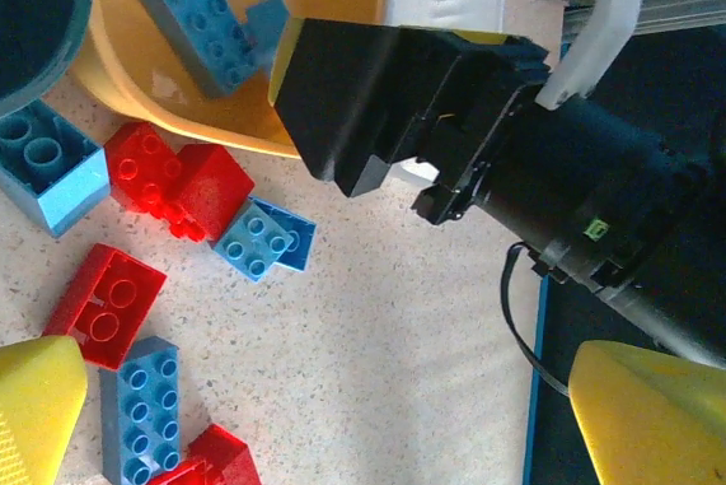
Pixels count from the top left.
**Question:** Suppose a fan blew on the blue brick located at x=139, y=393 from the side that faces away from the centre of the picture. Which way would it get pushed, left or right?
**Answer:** Right.

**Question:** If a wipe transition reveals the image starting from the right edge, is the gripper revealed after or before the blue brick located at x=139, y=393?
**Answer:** Before.

